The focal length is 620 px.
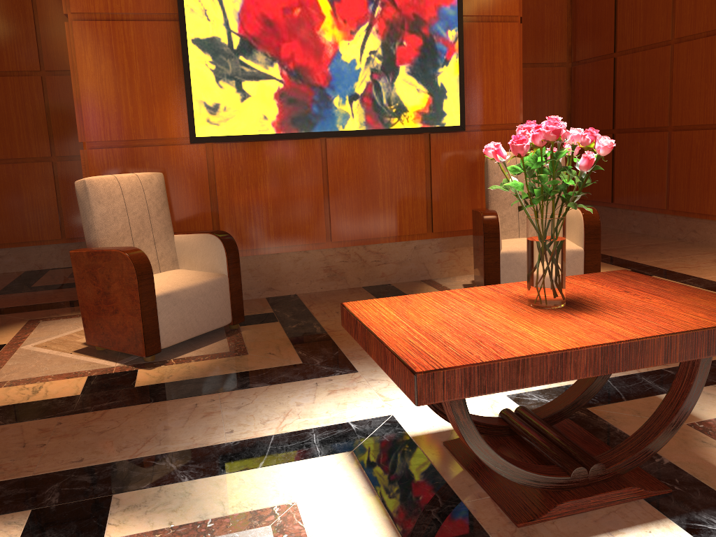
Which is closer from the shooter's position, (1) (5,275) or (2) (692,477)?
(2) (692,477)

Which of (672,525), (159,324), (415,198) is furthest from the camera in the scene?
(415,198)

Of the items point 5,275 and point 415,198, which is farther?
point 5,275

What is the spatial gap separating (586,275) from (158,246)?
246cm

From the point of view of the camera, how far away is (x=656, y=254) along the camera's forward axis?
536 cm

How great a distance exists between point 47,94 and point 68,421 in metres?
4.33

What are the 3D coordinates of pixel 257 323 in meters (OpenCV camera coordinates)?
(-0.63, 0.50, 3.86)

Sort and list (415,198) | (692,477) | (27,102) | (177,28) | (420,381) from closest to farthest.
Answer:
(420,381) < (692,477) < (177,28) < (415,198) < (27,102)

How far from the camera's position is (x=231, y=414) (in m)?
2.55

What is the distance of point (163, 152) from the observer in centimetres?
415

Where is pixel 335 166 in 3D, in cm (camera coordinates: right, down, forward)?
(-16, -56, 448)

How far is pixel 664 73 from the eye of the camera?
592 centimetres

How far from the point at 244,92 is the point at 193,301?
154cm

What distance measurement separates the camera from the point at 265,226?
440cm

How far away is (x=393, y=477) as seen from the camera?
2015mm

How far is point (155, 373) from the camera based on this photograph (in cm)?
308

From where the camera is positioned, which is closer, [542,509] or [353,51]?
[542,509]

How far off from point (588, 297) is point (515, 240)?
6.89 feet

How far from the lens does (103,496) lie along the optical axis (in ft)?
6.51

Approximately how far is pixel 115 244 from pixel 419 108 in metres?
2.31

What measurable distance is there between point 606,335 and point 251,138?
3069 millimetres

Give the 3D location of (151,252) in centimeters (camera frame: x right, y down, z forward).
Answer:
(-122, 5, 366)

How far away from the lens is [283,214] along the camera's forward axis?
14.5 ft
